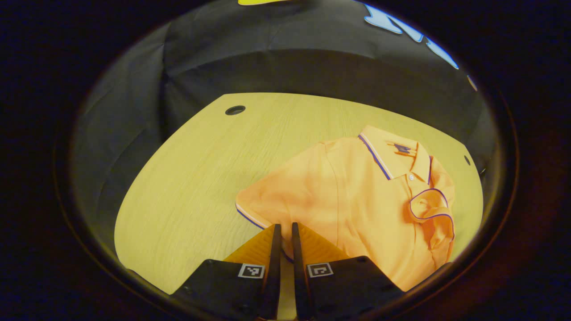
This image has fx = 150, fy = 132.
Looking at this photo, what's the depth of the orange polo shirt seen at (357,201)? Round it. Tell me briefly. Somewhere near 6 in.
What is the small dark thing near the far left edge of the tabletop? It looks like a round black cable hole set into the tabletop.
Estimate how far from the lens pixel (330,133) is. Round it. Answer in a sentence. I'd say 11 in.
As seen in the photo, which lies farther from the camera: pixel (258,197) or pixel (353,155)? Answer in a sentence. My answer is pixel (353,155).
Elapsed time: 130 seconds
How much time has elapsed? The elapsed time is 130 seconds.
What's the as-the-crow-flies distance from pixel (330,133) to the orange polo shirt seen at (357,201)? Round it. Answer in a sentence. I get 6 in.
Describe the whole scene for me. A light orange collared shirt with dark trim lies on a pale wooden table. The two jaws of a gripper reach in from the bottom of the view, and dark fabric hangs or drapes behind the table.
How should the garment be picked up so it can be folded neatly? Pinch an edge gently and lift slowly.
